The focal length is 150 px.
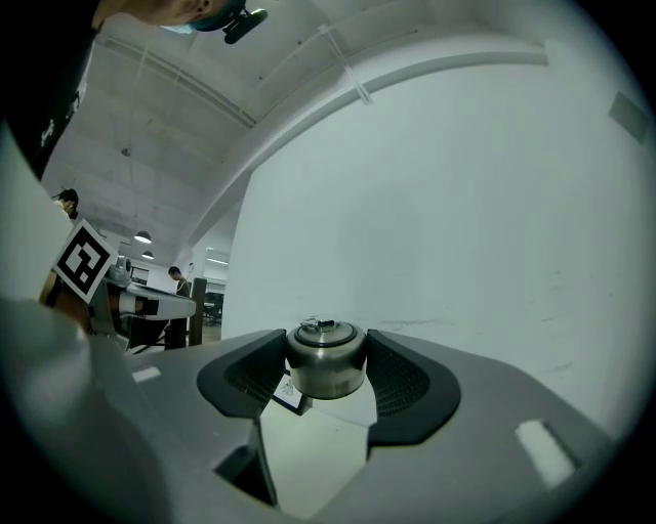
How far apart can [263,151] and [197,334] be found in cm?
230.2

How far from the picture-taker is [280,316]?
0.53 meters

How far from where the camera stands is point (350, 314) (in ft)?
1.27

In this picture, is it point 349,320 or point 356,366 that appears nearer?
point 356,366

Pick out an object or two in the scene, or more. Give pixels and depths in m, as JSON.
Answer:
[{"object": "lid", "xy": [327, 336], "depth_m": 0.083}]

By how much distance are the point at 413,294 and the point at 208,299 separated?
6.22 meters

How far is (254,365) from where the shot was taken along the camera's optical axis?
2.43 inches

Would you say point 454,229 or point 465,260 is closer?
point 465,260

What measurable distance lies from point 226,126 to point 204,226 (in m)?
1.76

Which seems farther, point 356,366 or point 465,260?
point 465,260

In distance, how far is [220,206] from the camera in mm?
1685

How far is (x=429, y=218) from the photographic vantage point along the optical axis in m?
0.34

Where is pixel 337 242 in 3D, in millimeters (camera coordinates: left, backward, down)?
(-28, -471, -45)

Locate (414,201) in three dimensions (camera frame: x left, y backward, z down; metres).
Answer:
(-0.228, -0.368, -0.148)

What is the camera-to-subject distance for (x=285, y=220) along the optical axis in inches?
26.02

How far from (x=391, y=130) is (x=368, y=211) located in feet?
1.21

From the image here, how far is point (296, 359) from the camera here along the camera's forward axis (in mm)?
81

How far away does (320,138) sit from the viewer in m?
0.72
